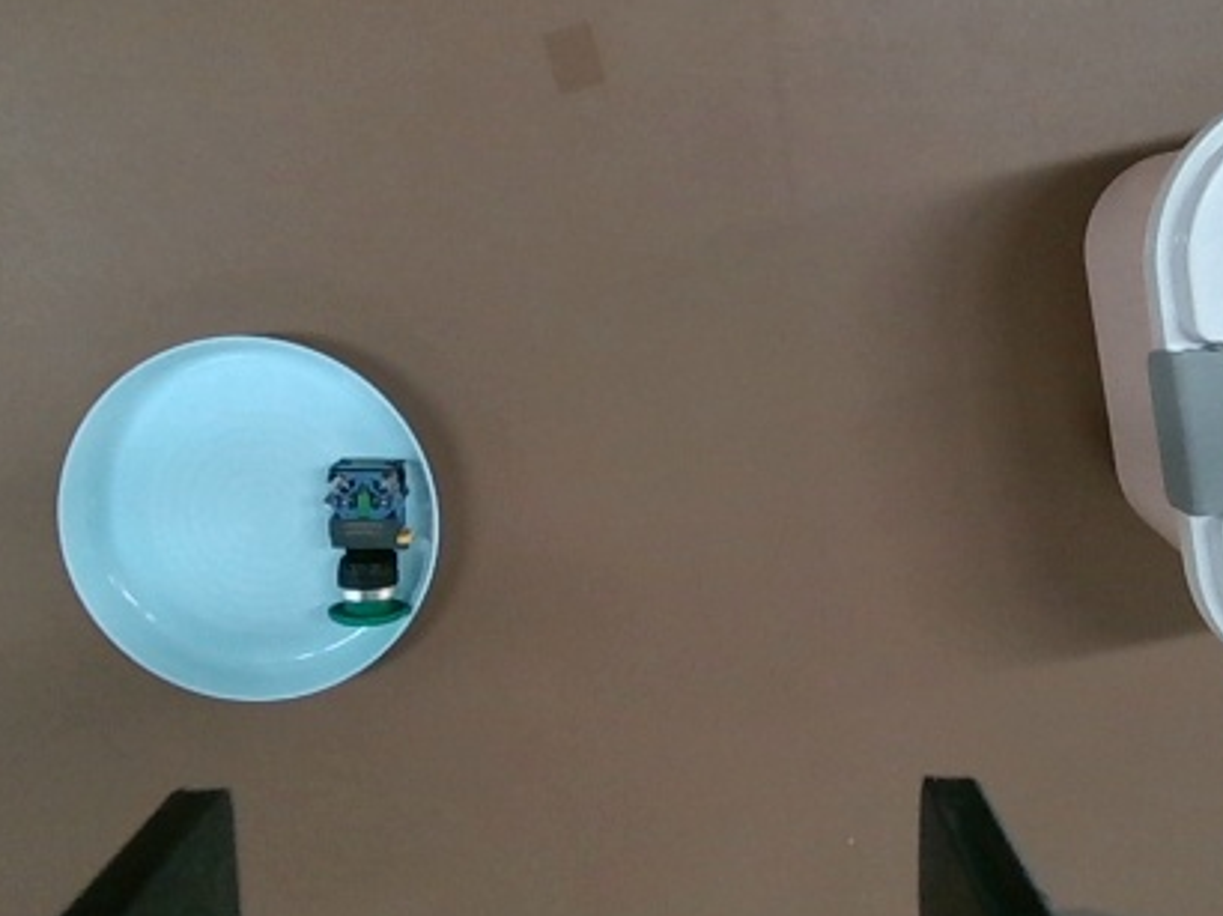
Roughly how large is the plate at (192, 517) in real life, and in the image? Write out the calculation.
Actual size ≈ 18.1 cm
Opposite edges: (61, 519), (436, 519)
Size in the image = 436 − 61 = 375 px
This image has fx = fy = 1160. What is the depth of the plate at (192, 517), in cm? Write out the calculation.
Depth = focal length × actual size ÷ size in the image = 1160 × 18.1 ÷ 375 = 56.0 cm
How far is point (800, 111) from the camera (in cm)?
56.0
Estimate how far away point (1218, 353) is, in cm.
42.8
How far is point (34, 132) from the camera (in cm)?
54.6
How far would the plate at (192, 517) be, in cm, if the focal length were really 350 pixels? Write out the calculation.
Depth = focal length × actual size ÷ size in the image = 350 × 18.1 ÷ 375 = 16.9 cm
